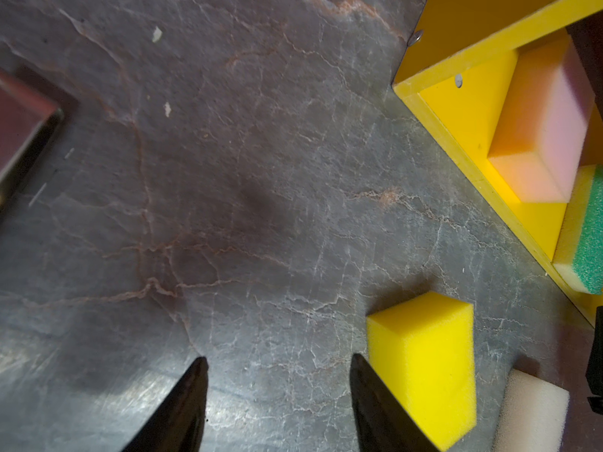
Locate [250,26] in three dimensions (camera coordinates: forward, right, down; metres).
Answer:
(0.125, -0.026, -0.093)

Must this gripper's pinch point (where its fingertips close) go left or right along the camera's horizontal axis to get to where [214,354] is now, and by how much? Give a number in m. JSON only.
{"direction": "left", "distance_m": 0.034}

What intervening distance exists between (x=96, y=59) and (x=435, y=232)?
0.229 meters

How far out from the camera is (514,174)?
0.219 metres

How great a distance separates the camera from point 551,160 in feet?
0.680

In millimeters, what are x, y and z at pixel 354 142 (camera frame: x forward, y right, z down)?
(163, 32, -49)

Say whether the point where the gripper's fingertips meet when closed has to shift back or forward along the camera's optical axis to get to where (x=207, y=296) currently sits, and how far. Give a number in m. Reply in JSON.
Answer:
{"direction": "forward", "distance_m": 0.026}

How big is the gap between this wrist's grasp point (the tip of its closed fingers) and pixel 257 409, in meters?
0.062

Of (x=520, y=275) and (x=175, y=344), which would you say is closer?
(x=175, y=344)

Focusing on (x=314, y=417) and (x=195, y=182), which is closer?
(x=195, y=182)

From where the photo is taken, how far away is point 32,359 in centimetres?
8.7

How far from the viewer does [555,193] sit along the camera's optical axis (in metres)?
0.221

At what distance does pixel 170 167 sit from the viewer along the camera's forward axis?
10.9 cm

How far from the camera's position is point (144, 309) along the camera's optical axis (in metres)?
0.106

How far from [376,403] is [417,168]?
163 millimetres

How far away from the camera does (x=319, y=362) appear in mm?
157

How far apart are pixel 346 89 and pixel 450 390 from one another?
191mm

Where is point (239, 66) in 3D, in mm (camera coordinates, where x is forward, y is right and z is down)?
(123, -31, -74)

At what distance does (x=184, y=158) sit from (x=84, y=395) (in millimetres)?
101

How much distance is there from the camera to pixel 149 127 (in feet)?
0.340

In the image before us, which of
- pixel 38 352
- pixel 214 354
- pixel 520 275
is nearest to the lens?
pixel 38 352

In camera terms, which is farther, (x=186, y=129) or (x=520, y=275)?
(x=520, y=275)

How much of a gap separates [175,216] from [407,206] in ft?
0.512

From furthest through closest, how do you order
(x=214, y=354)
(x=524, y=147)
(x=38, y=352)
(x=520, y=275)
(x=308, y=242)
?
(x=520, y=275)
(x=524, y=147)
(x=308, y=242)
(x=214, y=354)
(x=38, y=352)

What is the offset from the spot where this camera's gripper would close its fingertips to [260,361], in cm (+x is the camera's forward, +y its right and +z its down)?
(4.2, -1.3, 1.8)

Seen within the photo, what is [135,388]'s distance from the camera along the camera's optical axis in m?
0.105

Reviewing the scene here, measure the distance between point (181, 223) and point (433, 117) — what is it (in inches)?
6.99
